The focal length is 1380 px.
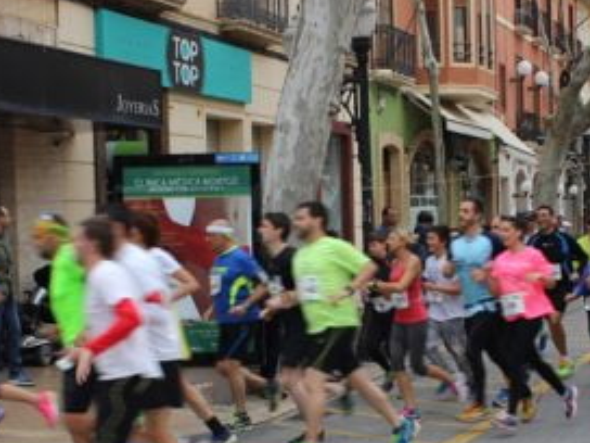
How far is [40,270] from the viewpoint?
15.9 metres

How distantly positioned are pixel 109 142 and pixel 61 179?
2.05 m

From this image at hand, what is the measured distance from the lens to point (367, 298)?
12.2 metres

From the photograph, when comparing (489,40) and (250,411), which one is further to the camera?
(489,40)

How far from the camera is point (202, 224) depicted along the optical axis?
15.2m

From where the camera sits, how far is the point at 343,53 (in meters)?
13.6

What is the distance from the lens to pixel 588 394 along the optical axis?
1334 centimetres

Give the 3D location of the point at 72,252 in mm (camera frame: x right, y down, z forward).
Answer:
(-1276, 185, 8085)

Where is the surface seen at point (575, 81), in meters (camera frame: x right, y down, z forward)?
(5.20, -2.60, 25.39)

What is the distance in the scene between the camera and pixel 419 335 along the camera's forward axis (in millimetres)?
12503

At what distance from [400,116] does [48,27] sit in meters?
14.6

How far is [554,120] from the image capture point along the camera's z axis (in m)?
26.9

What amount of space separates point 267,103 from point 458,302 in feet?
34.1

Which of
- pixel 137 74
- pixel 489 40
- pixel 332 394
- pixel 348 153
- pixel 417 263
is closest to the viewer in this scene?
pixel 417 263

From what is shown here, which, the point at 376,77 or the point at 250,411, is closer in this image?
the point at 250,411

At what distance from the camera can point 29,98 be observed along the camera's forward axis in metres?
14.8

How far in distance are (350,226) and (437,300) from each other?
14.4 meters

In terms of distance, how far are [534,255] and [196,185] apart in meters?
4.91

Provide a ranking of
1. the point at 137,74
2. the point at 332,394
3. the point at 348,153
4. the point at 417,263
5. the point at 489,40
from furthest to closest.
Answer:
the point at 489,40 → the point at 348,153 → the point at 137,74 → the point at 332,394 → the point at 417,263

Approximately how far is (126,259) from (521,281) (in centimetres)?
481

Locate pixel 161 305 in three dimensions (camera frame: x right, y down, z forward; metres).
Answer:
(-0.70, 0.44, 7.32)

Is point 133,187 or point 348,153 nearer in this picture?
point 133,187

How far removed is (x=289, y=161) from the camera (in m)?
13.4
